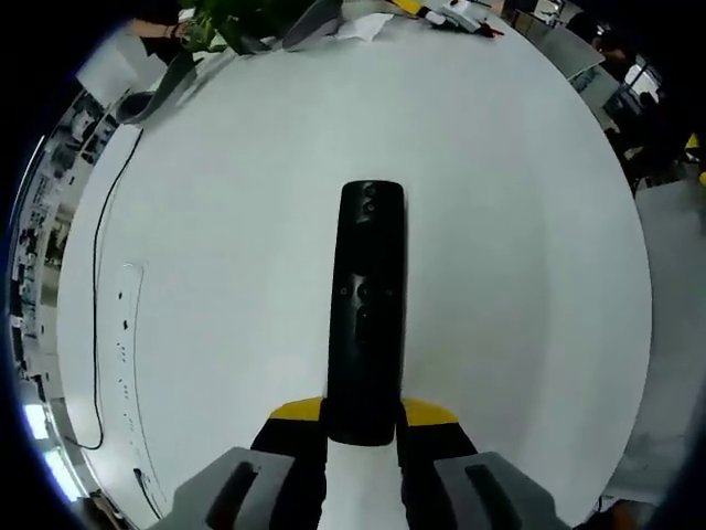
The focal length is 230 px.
- I'm trying to figure out if point (415, 381) or point (432, 419) is closer to the camera. Which?
- point (432, 419)
- Of point (488, 379) and point (502, 181), which one is farther from the camera?
- point (502, 181)
- Distance, point (248, 345) to point (488, 379)?
- 15.1 cm
